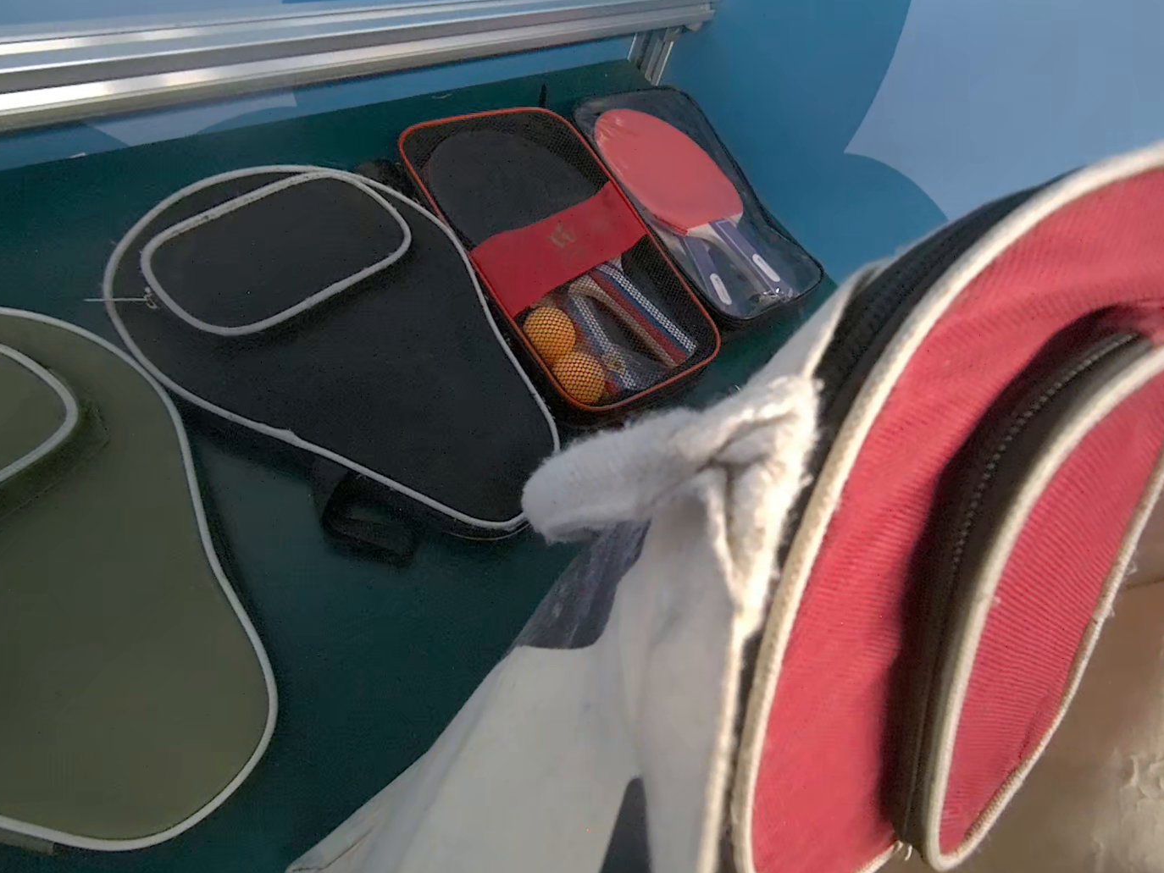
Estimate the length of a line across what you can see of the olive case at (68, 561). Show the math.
Real size ≈ 22.5 cm
Opposite edges: (68, 323), (68, 844)
Size in the image = 844 - 323 = 521 px
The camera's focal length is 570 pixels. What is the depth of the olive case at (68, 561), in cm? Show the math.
Distance = focal length × real size / size in the image = 570 × 22.5 / 521 = 24.6 cm
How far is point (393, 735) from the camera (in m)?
0.288
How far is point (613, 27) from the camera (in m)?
0.551
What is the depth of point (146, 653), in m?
0.255
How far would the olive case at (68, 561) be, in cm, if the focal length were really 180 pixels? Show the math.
Distance = focal length × real size / size in the image = 180 × 22.5 / 521 = 7.8 cm
